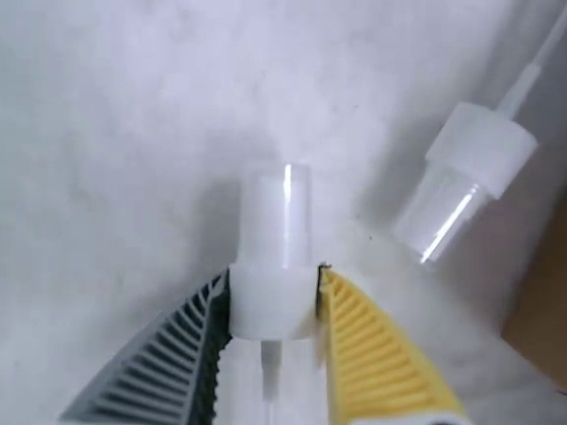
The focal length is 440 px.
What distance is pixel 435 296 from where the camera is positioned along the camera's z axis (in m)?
0.14

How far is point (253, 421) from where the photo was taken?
140mm

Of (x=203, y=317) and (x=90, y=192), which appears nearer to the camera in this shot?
(x=203, y=317)

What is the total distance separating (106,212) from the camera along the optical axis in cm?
13.5

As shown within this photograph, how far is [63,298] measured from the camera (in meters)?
0.14

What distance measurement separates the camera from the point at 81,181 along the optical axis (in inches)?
5.28

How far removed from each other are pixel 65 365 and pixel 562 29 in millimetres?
179

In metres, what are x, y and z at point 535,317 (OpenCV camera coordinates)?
(0.067, 0.028, 0.118)

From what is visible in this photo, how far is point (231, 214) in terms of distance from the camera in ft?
0.44

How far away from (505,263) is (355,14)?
86 millimetres

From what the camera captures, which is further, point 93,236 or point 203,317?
point 93,236

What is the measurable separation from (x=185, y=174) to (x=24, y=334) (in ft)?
0.23

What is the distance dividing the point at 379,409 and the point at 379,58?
9.6 centimetres

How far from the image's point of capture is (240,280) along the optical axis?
114 mm

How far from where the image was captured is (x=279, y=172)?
4.45 inches

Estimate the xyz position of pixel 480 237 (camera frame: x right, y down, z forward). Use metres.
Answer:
(0.060, 0.008, 0.134)

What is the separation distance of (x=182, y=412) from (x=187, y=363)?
1.2cm

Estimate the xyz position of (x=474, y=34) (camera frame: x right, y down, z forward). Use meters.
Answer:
(0.056, -0.052, 0.131)

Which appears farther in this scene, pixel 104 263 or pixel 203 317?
pixel 104 263

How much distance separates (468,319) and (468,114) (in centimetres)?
6.2

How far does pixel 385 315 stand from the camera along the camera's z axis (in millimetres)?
104
